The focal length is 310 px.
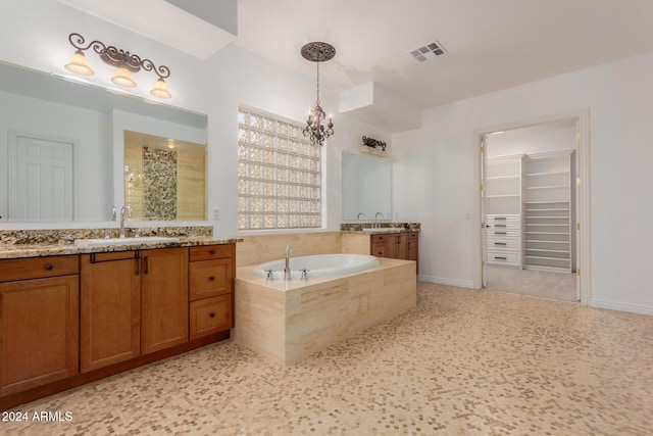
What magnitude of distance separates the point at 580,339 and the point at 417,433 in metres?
2.04

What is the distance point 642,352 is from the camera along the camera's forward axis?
2.31 meters

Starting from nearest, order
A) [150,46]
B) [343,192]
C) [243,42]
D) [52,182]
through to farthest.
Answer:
1. [52,182]
2. [150,46]
3. [243,42]
4. [343,192]

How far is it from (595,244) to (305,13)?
4.01m

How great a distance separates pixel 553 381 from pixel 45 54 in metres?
3.95

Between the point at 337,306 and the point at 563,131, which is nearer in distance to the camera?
the point at 337,306

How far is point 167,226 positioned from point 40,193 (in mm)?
845

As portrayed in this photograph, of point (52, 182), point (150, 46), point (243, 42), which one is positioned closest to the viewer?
point (52, 182)

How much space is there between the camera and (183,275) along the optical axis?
223 centimetres

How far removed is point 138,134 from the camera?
98.6 inches

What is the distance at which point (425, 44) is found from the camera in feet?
10.2

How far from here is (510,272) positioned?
5.75 meters

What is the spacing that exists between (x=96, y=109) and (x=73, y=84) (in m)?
0.20

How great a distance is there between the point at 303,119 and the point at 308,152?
414 mm

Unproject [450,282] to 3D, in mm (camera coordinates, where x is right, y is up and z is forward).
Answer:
(1906, -988, 4695)

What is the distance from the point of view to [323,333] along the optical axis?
2404 mm

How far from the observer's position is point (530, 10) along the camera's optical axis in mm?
2604

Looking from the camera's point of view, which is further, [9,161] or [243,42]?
[243,42]

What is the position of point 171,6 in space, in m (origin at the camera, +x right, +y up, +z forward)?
(-1.09, 1.48, 2.15)

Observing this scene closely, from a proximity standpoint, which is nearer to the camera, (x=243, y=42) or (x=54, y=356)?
(x=54, y=356)

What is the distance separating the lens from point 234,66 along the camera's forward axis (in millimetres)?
3150

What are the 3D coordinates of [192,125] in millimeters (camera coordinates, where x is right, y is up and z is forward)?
(-1243, 860, 2828)

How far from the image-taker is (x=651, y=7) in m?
2.56
